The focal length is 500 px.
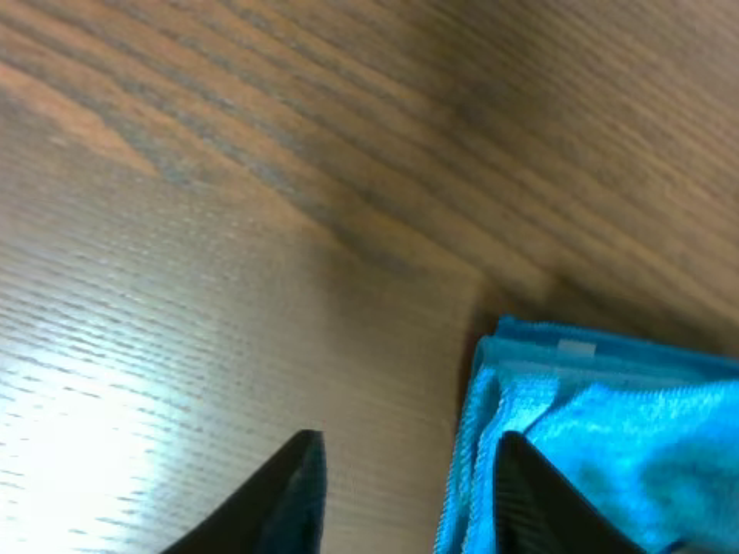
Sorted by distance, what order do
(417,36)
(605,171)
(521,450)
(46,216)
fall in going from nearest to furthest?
(521,450) → (46,216) → (417,36) → (605,171)

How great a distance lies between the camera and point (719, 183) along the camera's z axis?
8.96 inches

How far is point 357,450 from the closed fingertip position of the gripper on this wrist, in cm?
11.2

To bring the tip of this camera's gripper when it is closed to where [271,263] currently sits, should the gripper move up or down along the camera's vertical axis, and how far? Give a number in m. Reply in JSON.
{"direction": "up", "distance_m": 0.039}

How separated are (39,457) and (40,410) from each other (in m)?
0.017

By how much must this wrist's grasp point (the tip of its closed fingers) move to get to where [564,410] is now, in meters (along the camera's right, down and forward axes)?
(0.060, 0.011, 0.069)

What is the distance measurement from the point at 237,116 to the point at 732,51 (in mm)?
228

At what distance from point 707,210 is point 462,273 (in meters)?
0.129

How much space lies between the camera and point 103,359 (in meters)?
0.179

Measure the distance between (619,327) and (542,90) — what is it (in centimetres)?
11.1

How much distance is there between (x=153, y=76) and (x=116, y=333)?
8.9cm

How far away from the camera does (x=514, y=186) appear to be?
0.675ft

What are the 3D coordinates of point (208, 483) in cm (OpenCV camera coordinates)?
(-6.0, 7.7, 19.0)

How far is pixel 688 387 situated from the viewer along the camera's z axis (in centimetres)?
17.5

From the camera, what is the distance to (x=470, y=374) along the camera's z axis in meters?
0.208

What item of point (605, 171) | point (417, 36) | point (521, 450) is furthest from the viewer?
point (605, 171)

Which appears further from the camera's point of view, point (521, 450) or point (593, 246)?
point (593, 246)

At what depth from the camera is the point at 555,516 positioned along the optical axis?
0.197 feet

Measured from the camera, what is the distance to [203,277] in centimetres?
18.4

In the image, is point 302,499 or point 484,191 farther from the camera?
point 484,191

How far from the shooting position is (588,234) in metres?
0.215

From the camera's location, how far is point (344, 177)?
0.626ft

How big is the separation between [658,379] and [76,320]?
0.688 feet

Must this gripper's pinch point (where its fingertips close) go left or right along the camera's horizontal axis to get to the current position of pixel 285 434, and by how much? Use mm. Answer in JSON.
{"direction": "left", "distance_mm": 38}

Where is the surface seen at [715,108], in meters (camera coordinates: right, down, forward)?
(0.163, -0.080, 0.224)

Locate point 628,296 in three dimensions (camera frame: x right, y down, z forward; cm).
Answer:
(11.9, 0.9, 22.2)

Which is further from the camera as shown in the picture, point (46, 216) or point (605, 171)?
point (605, 171)
